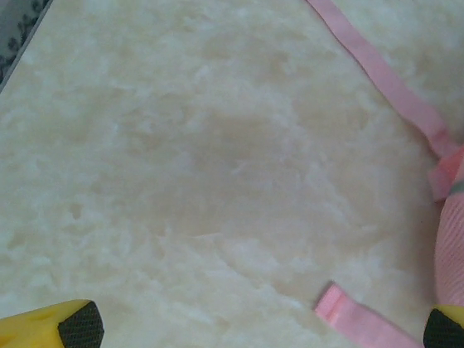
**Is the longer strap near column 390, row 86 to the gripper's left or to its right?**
right

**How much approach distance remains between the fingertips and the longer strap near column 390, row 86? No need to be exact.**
26cm

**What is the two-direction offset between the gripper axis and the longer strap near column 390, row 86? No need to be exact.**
right by 12cm, up by 3cm

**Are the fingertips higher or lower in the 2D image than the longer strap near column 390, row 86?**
lower

